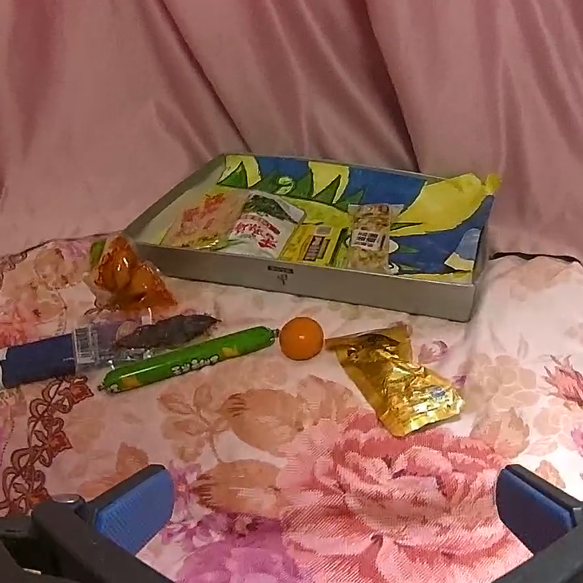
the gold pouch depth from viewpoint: 0.358 m
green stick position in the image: (189, 360)
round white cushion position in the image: can't see any round white cushion
